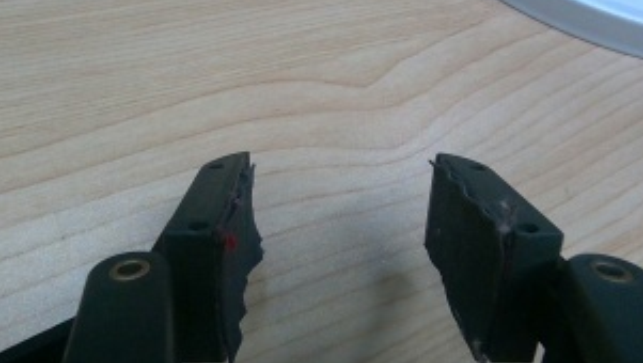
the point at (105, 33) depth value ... 0.151 metres
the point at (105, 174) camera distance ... 0.124 metres
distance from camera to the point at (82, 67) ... 0.143 metres
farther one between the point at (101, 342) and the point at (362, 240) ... the point at (362, 240)
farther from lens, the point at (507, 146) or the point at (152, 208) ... the point at (507, 146)
